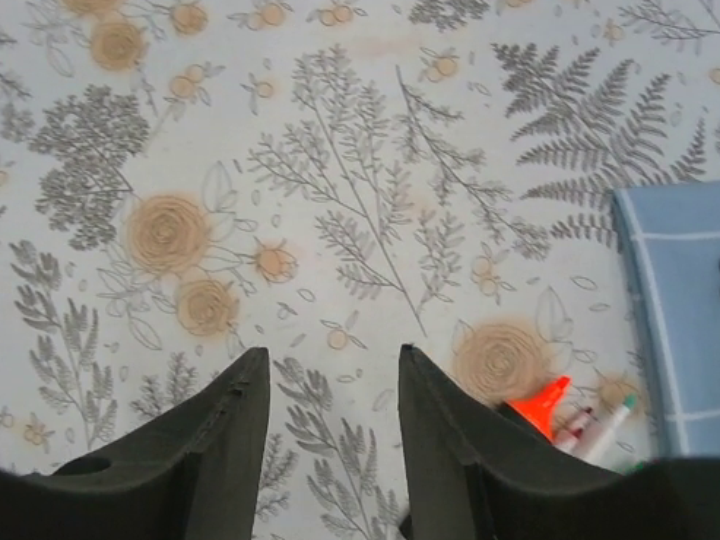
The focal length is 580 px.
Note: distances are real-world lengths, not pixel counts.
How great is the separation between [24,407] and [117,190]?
112mm

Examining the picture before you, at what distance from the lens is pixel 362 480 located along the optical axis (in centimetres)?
25.6

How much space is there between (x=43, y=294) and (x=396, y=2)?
231 mm

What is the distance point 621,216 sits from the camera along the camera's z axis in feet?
0.904

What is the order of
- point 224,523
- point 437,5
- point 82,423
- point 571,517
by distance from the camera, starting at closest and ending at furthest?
point 571,517 < point 224,523 < point 82,423 < point 437,5

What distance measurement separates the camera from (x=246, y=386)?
4.42 inches

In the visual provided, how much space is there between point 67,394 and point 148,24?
0.630 feet

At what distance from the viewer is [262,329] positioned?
0.268m

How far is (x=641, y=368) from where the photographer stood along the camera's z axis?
0.268 meters

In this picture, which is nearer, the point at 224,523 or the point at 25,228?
the point at 224,523

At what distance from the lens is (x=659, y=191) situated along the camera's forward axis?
0.910 ft

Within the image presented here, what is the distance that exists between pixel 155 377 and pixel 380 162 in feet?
0.488

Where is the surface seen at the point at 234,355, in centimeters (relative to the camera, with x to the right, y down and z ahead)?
(-5.9, 4.0, 26.5)

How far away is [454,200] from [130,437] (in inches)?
8.66

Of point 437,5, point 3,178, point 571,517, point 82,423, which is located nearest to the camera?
point 571,517

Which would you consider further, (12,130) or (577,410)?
(12,130)

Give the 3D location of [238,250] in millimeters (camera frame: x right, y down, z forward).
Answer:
(-58, -9, 275)

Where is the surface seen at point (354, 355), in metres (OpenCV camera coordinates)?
(-0.003, 0.040, 0.267)

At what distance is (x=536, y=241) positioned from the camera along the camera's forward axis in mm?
279

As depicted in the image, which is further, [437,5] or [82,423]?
[437,5]

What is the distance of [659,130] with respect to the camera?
292mm

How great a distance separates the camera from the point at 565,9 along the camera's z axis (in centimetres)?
30.4

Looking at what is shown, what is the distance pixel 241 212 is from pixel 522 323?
0.144 metres
